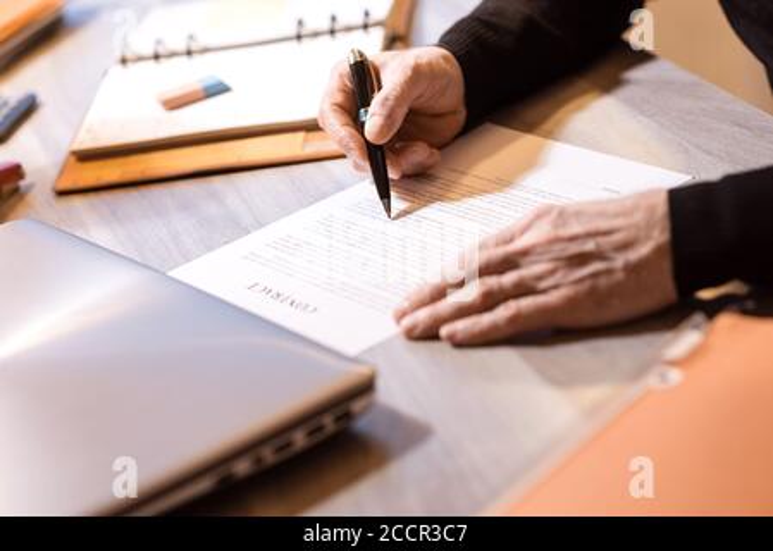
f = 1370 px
Operator: camera to the black pen at pixel <362, 116> distance pls
Round it. Say it as you would aloud.
Robot: seventy-nine centimetres
Operator: Camera-wise, the contract document or the eraser at pixel <193, 93>, which is closer?
Robot: the contract document
Operator: Assess if the spot at <670, 200> is at a larger distance from the camera than the spot at <484, 14>. Yes or no?
Robot: no
Operator: Which has the larger depth value, the spot at <43, 390> or the spot at <315, 154>?
Robot: the spot at <315, 154>
